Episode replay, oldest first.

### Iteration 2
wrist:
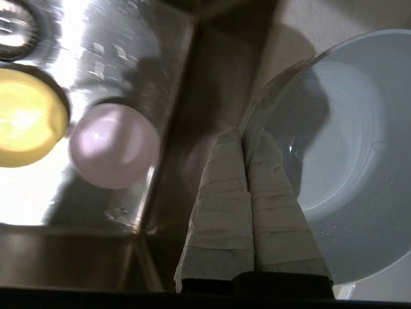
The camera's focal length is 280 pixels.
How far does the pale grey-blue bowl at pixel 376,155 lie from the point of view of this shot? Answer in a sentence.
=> Its depth is about 22.2 cm.

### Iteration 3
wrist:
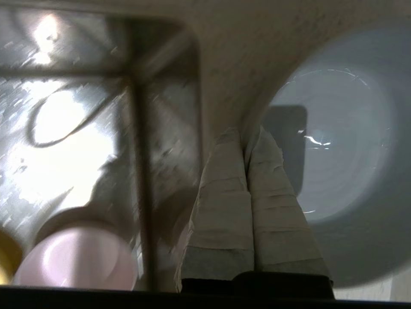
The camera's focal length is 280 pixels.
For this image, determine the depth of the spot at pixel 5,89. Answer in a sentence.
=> I'd estimate 31.2 cm.
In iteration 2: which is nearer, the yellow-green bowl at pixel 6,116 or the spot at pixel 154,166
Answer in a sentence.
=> The nearer one is the yellow-green bowl at pixel 6,116.
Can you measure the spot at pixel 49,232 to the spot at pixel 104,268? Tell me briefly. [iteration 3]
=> 7.8 cm
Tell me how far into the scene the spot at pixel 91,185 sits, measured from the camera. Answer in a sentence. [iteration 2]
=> It's about 45.5 cm away.
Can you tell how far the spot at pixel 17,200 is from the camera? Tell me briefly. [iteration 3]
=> About 32.5 cm from the camera.
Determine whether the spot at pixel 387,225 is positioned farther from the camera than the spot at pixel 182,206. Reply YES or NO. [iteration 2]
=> NO.
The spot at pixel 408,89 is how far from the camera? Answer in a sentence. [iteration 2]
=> It's 18.5 cm away.
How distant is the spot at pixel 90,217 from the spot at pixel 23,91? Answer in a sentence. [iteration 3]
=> I get 16.4 cm.
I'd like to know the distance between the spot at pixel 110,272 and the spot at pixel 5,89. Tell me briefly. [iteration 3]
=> Roughly 24.2 cm in a straight line.
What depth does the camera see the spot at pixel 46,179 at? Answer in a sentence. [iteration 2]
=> The camera is 42.8 cm from the spot at pixel 46,179.
